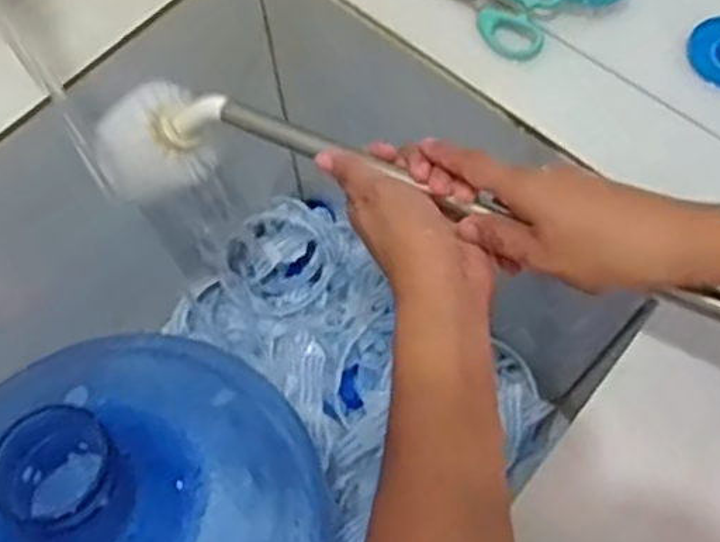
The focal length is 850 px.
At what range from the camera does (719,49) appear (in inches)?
22.20

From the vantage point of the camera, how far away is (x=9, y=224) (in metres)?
0.800

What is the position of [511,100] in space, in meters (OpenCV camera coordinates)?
(0.104, -0.118, 0.567)

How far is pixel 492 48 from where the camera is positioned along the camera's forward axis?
583 millimetres

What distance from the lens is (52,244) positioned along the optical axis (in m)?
0.827

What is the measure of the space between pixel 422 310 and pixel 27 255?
51.7 centimetres

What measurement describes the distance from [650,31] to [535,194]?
26.5 centimetres

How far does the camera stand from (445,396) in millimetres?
394

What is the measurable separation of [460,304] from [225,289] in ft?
1.707

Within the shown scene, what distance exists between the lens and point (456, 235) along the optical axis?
45.0 centimetres

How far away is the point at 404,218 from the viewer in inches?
17.47

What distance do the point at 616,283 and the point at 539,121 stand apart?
18.9 cm

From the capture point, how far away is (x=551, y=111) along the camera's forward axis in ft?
1.854

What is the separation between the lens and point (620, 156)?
553 mm

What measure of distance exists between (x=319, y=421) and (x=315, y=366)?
0.056 metres

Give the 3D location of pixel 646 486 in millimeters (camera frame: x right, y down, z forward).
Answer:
(156, 114, 472)

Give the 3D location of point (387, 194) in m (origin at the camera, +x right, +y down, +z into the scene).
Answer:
(0.015, -0.042, 0.450)

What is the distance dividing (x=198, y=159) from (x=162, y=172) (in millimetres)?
28
